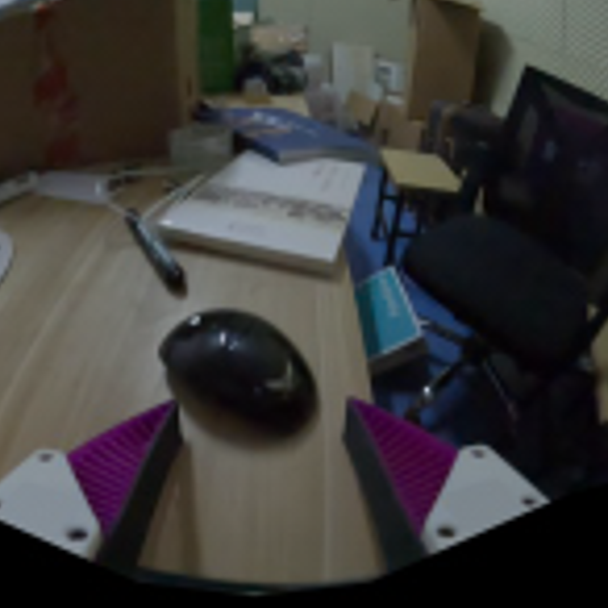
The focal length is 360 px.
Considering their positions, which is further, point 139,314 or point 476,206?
point 476,206

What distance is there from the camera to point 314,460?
0.635 ft

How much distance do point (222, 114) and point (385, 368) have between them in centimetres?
84.3

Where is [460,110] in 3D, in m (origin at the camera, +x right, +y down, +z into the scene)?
(0.749, -0.848, 1.383)

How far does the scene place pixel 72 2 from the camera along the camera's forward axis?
0.309 metres

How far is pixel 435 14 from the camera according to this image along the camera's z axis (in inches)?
53.02

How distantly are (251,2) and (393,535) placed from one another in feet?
12.811

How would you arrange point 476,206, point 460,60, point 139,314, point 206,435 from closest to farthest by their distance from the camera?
point 206,435, point 139,314, point 476,206, point 460,60

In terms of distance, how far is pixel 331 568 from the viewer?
145 millimetres

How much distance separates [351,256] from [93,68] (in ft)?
4.633

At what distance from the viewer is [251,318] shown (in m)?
0.231

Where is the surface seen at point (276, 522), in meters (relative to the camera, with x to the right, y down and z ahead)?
(-0.010, 0.114, 0.163)

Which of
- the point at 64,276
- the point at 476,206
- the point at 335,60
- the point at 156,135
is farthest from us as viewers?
the point at 335,60

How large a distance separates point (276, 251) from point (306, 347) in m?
0.101

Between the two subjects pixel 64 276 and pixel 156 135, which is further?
pixel 156 135

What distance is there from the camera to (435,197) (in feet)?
4.864

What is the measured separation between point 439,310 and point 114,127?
130.0 cm

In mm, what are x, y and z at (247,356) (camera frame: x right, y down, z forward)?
(-31, 30, 206)

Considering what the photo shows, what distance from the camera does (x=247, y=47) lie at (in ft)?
3.405

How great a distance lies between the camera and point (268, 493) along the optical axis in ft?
0.576

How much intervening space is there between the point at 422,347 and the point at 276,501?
37.87 inches

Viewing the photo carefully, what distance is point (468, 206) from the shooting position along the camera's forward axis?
1089 mm
